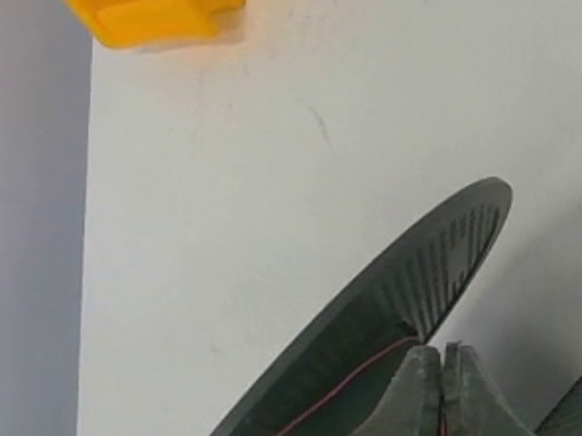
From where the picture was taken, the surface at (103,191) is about 64.7 centimeters away.
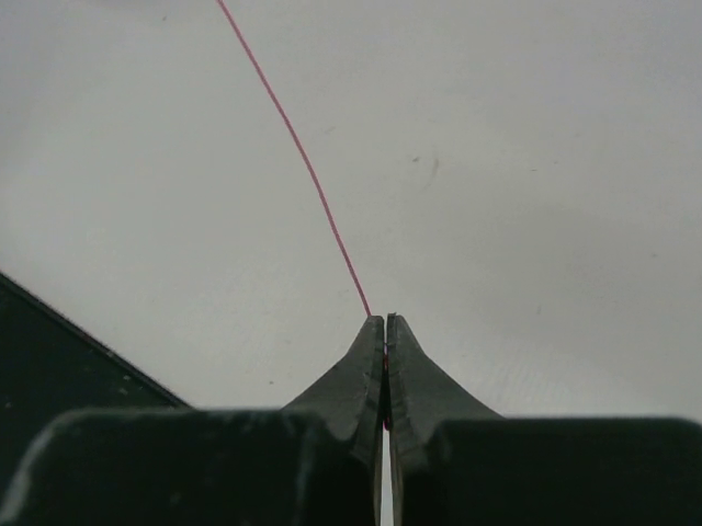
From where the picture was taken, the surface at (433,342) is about 30.6 centimeters away.
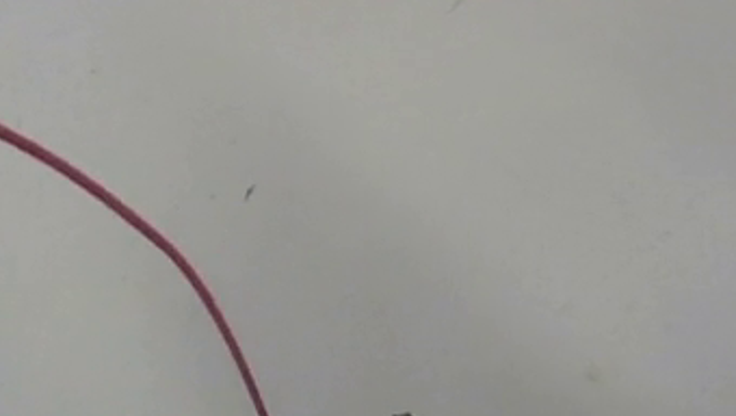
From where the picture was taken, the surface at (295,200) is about 31.2 centimeters away.
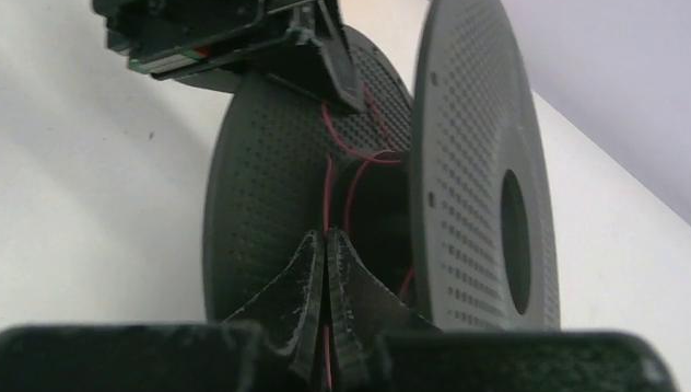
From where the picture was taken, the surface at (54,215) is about 21.9 centimeters away.
